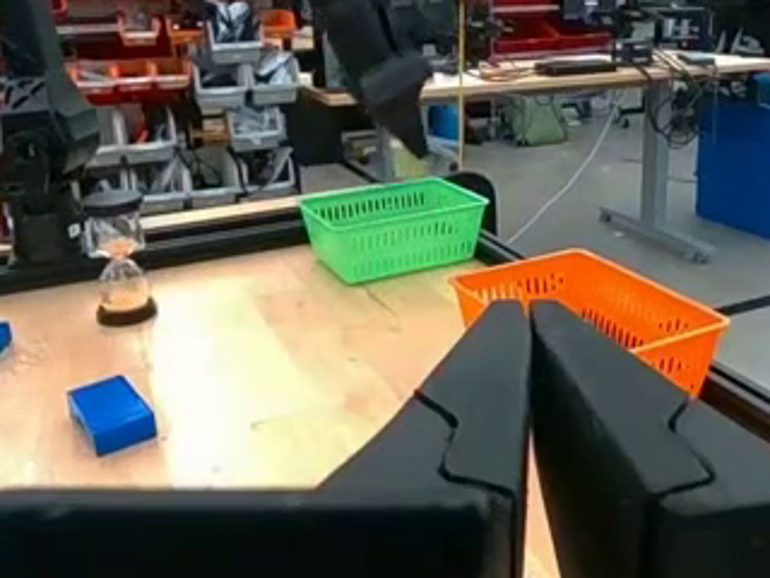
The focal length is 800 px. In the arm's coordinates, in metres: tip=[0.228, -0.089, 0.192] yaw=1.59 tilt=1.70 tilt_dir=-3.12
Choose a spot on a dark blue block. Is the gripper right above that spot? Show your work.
Dark blue block: pixel (114, 417)
Going straight down, the gripper lands: below the image
Offset right in the image ≈ -0.212 m
Offset up in the image ≈ 0.305 m
Image right, in the arm's axes = (cos(yaw), sin(yaw)) = (cos(1.59), sin(1.59)) = (-0.019, 1.000)
Image up, in the arm's axes = (-sin(yaw), cos(yaw)) = (-1.000, -0.019)
Move = offset right * image right + offset up * image up = -0.212 * (-0.019, 1.000) + 0.305 * (-1.000, -0.019) = (-0.301, -0.218) m
New position = tip + move = (0.228, -0.089) + (-0.301, -0.218) = (-0.073, -0.307) m
Length of the move = sqrt((-0.301)^2 + (-0.218)^2) = 0.372 m
Lined up (within 0.02 m)? 0.372 >= 0.02, so no
